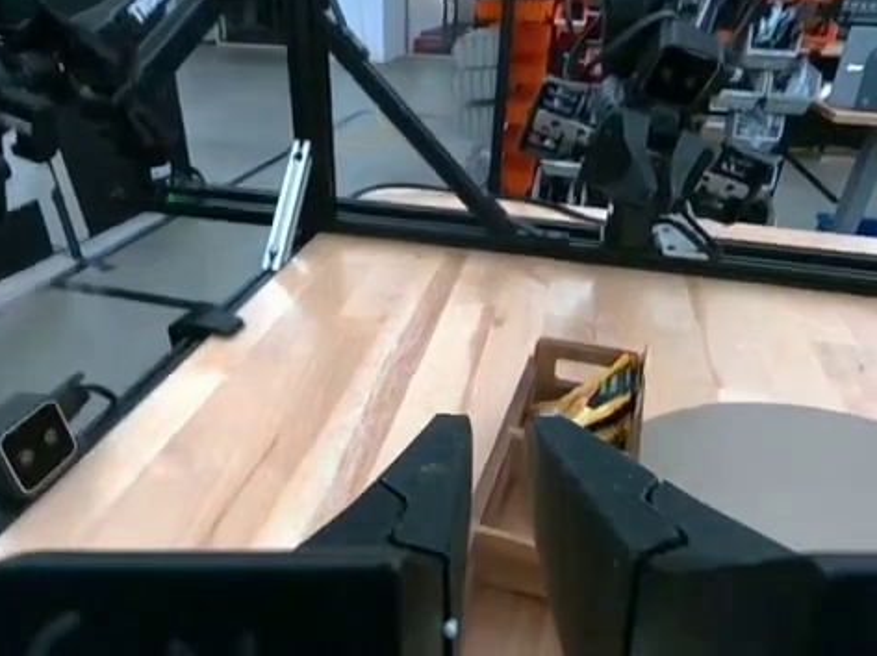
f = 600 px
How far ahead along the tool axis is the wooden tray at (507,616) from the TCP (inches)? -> 5.2 in
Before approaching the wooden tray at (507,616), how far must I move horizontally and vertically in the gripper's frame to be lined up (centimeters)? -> right 2.3 cm, then down 18.4 cm
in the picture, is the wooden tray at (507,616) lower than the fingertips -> yes
